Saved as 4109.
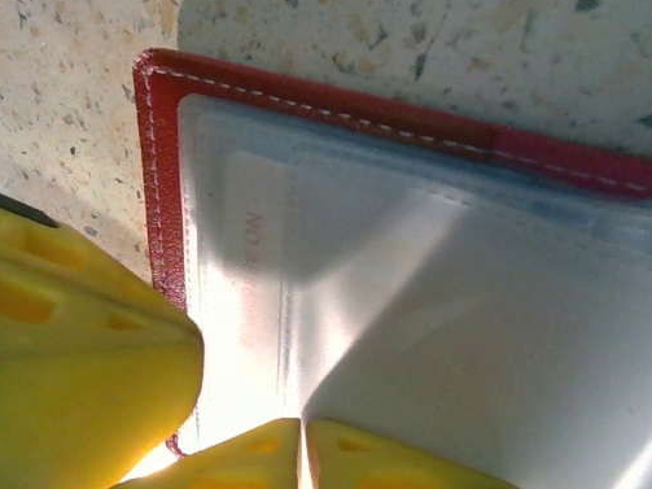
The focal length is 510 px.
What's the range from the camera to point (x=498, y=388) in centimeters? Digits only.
6.9

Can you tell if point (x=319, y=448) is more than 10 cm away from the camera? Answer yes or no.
no

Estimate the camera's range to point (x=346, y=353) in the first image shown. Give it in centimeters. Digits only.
8.0

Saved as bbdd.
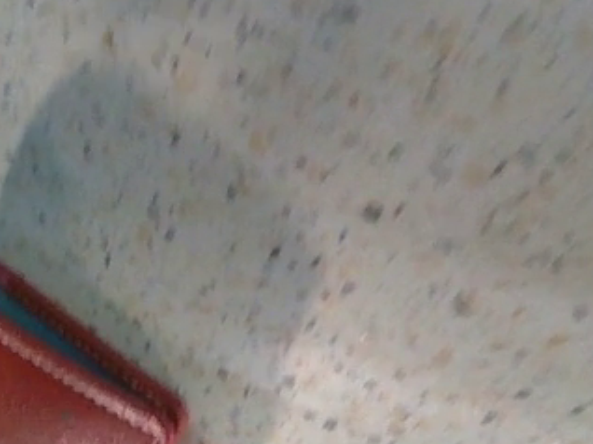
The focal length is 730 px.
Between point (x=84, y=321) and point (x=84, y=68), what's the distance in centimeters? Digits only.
6.0

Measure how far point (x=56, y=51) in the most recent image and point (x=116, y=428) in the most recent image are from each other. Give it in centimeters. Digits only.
8.4

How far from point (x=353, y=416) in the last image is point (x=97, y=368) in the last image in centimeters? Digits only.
5.9

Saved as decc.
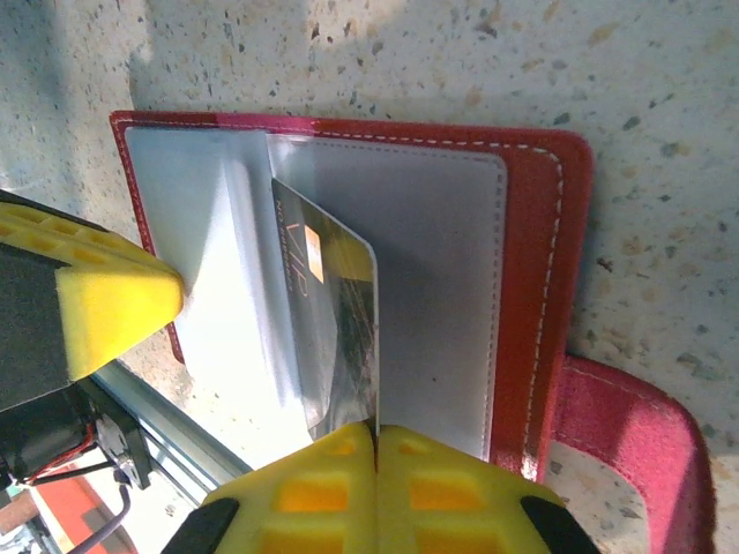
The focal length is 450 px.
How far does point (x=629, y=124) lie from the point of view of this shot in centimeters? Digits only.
6.6

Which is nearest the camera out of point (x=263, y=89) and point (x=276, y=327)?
point (x=263, y=89)

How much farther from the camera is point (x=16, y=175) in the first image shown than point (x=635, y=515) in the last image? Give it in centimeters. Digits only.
3.8

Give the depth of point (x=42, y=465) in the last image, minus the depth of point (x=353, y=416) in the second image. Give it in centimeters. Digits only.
18.9

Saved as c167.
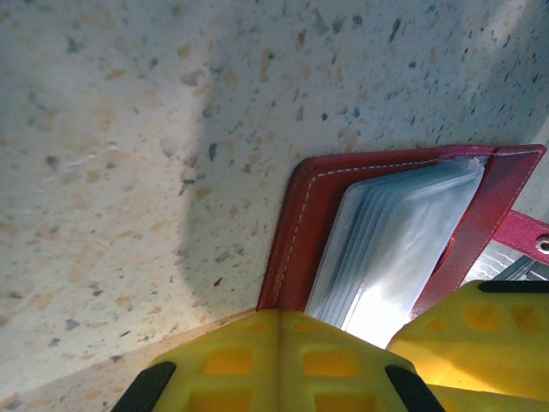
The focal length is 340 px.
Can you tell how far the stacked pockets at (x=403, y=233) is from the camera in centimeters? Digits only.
9.2

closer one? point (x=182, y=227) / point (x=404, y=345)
point (x=182, y=227)

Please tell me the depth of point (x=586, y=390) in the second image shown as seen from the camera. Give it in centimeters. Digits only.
12.7

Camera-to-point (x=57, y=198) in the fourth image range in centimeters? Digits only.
4.4

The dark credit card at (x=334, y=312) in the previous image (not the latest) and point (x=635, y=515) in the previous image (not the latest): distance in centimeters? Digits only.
7.8

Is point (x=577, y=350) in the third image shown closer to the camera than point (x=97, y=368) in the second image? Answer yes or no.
yes

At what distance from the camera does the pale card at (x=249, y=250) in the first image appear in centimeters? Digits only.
8.5

